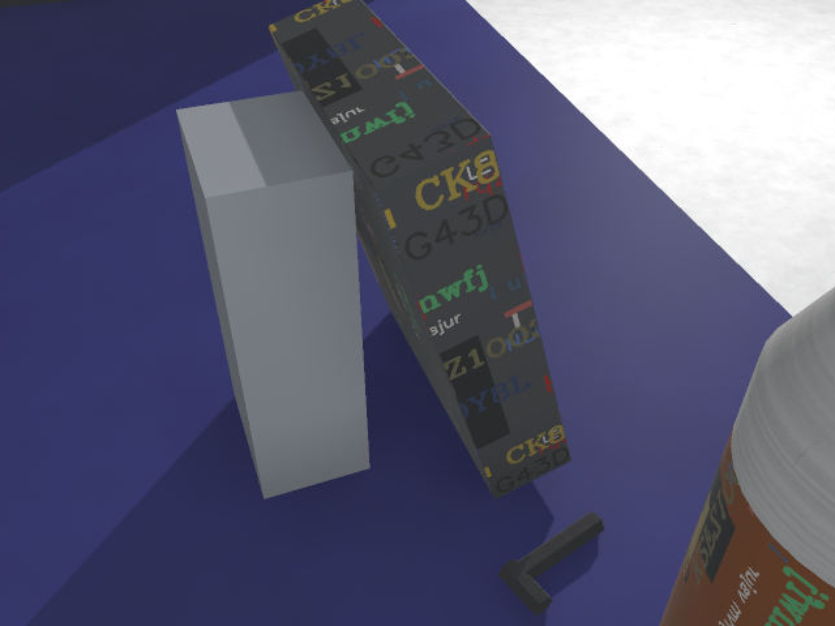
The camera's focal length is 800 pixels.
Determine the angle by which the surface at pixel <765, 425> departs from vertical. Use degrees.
1
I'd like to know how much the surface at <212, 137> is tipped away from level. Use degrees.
0
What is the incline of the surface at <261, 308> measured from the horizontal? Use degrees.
90
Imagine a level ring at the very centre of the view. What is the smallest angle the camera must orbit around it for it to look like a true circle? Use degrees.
50
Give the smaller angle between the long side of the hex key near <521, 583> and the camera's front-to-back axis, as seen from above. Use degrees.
54
